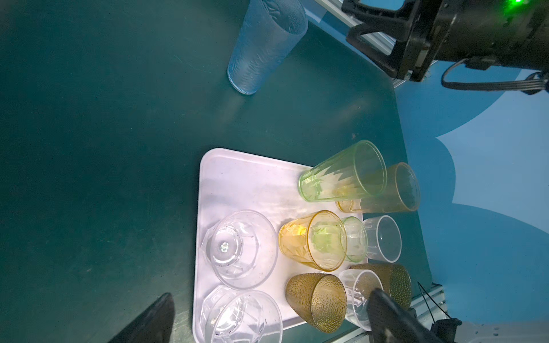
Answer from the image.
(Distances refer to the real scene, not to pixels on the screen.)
I'd like to know the distance between pixel [330, 172] and pixel [41, 12]. Reply in plain English. -> roughly 41.7 cm
Pixel [240, 179] is how far from the camera? Reply in plain English. -> Pixel [240, 179] sits about 32.4 cm away.
What's the distance to pixel [41, 12] from the camera position? Reply in plain English. -> I'd estimate 23.1 cm.
Depth of pixel [167, 327] from the viewer? Reply in plain English. -> I'd estimate 8.3 cm.
I'm checking: pixel [497, 23] further than 8 cm from the camera? (Y/N) -> Y
Of pixel [342, 141] and pixel [174, 238], which has the smaller depth? Reply in plain English. -> Pixel [174, 238] is in front.
